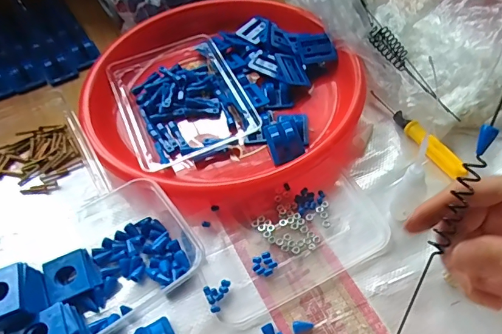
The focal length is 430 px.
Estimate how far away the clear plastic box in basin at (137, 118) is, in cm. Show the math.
Edges: (125, 132), (242, 86)
True size parallel to the image plane: about 13.7 cm
Size in pixels = sqrt((242 - 125)^2 + (132 - 86)^2) = 126 px
Depth = focal length * true size / size in pixels = 430 * 13.7 / 126 = 46.8 cm
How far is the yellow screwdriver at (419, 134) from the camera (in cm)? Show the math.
Edges: (372, 90), (458, 177)
True size parallel to the image plane: about 12.8 cm
Size in pixels = sqrt((458 - 372)^2 + (177 - 90)^2) = 122 px
Depth = focal length * true size / size in pixels = 430 * 12.8 / 122 = 45.1 cm
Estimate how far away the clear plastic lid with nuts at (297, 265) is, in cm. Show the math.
Edges: (211, 311), (381, 215)
True size parallel to the image plane: about 17.8 cm
Size in pixels = sqrt((381 - 211)^2 + (311 - 215)^2) = 195 px
Depth = focal length * true size / size in pixels = 430 * 17.8 / 195 = 39.3 cm
